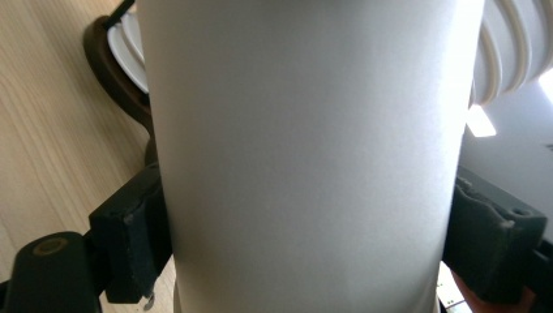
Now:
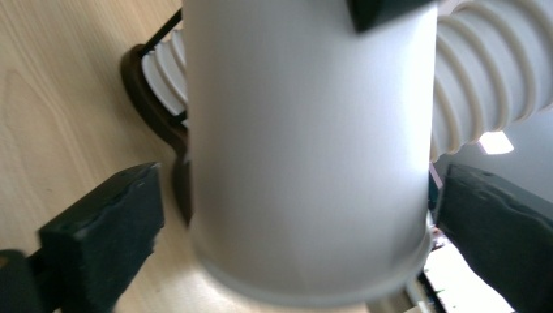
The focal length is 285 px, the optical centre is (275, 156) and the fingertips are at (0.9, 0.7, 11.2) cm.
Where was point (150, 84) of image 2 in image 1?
[117, 58]
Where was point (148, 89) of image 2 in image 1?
[114, 64]
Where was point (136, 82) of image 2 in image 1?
[101, 57]
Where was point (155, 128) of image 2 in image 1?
[125, 107]
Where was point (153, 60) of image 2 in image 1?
[120, 33]
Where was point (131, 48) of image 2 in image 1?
[95, 20]
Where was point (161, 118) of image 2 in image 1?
[130, 95]
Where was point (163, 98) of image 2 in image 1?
[132, 73]
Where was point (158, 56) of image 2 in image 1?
[125, 29]
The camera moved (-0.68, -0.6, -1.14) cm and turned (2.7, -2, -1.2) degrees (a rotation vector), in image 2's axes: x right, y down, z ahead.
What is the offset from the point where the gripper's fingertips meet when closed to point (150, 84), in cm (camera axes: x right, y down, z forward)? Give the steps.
In image 1: (117, 58)
Lens distortion: small
Corrected for the turn = (117, 58) rotated by (-2.7, 2, 1.2) degrees = (134, 71)
Parallax in x = 134 - 150 = -16 px
Pixels from centre = 134 - 275 = -141 px
Depth = (focal length * move right - pixels from centre * move ahead) / parallax = (285 * (-0.68) - (-141) * (-1.14)) / (-16) = (-193.8 - 160.74) / (-16) = -354.54 / (-16) = 22.2 cm
Right of the camera = (x - centre x) * depth / focal length = (150 - 275) * 22.2 / 285 = -9.7 cm
Down from the camera = (y - centre y) * depth / focal length = (84 - 156) * 22.2 / 285 = -5.6 cm
From the fingertips = (right, down, depth) - fingertips = (-9.7, -5.6, 22.2) - (0.9, 0.7, 11.2) = (-10.6, -6.3, 11.0) cm
Would the fingertips close on that exact spot? no
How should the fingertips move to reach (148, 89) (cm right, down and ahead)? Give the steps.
In image 1: (114, 64)
Lens distortion: small
Corrected for the turn = (114, 64) rotated by (-2.7, 2, 1.2) degrees = (131, 77)
Parallax in x = 131 - 148 = -17 px
Pixels from centre = 131 - 275 = -144 px
Depth = (focal length * move right - pixels from centre * move ahead) / parallax = (285 * (-0.68) - (-144) * (-1.14)) / (-17) = (-193.8 - 164.16) / (-17) = -357.96 / (-17) = 21.1 cm
Right of the camera = (x - centre x) * depth / focal length = (148 - 275) * 21.1 / 285 = -9.4 cm
Down from the camera = (y - centre y) * depth / focal length = (89 - 156) * 21.1 / 285 = -5.0 cm
From the fingertips = (right, down, depth) - fingertips = (-9.4, -5.0, 21.1) - (0.9, 0.7, 11.2) = (-10.3, -5.7, 9.9) cm
Would the fingertips close on that exact spot? no
